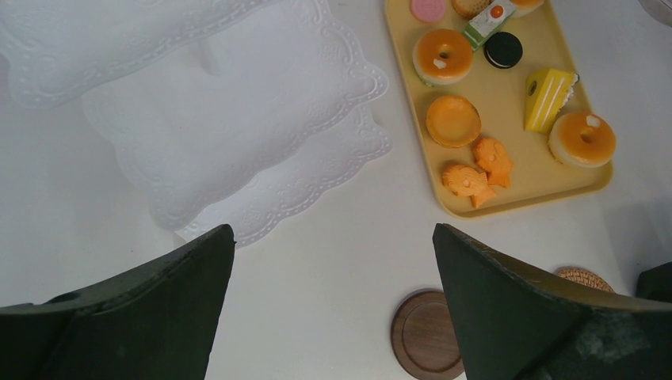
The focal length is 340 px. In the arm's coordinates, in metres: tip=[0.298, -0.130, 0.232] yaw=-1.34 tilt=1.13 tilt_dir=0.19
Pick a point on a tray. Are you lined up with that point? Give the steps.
Tray: pixel (547, 181)
Spot straight below the gripper: (320, 258)
Error right in the picture: about 0.269 m
Error up in the picture: about 0.089 m
Picture right, in the arm's axes = (cos(yaw), sin(yaw)) = (cos(-1.34), sin(-1.34)) = (0.229, -0.973)
Picture up, in the arm's axes = (-sin(yaw), cos(yaw)) = (0.973, 0.229)
Move = error right * picture right + error up * picture up = 0.269 * (0.229, -0.973) + 0.089 * (0.973, 0.229) = (0.148, -0.241) m
Target = tip + move = (0.298, -0.130) + (0.148, -0.241) = (0.446, -0.371) m
Length of the move = sqrt(0.148^2 + (-0.241)^2) = 0.283 m
Lined up (within 0.02 m)? 0.283 >= 0.02, so no
